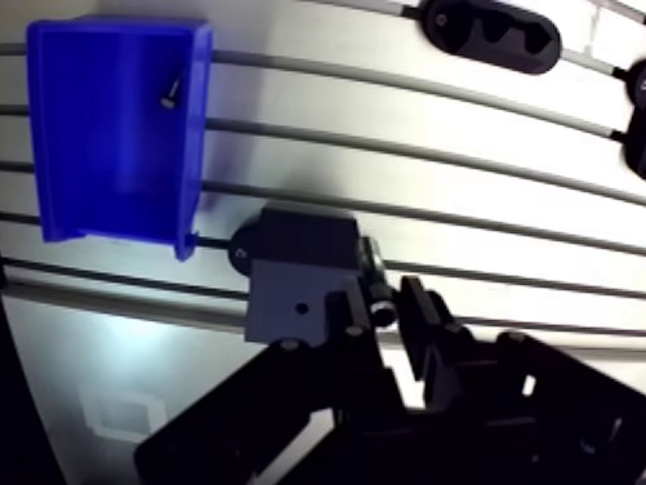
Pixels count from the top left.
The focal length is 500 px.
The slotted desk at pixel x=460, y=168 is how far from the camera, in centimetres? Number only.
36.1
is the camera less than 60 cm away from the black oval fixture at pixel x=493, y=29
yes
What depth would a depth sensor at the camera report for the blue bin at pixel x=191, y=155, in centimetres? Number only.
29.2
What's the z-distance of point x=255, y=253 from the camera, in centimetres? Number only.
32.3
